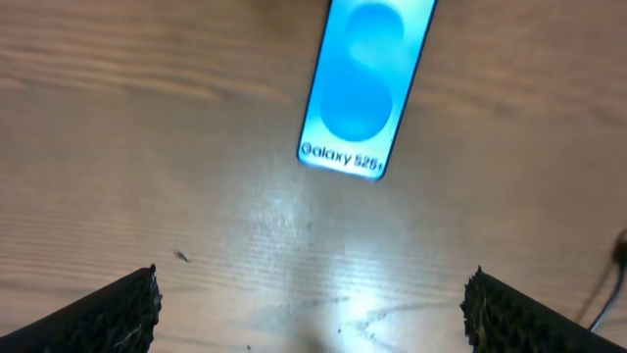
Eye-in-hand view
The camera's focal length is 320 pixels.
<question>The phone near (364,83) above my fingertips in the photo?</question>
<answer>yes</answer>
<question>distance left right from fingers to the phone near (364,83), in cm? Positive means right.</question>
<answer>3.7</answer>
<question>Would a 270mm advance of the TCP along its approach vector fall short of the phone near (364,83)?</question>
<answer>no</answer>
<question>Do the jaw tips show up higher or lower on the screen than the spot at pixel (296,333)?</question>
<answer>higher</answer>
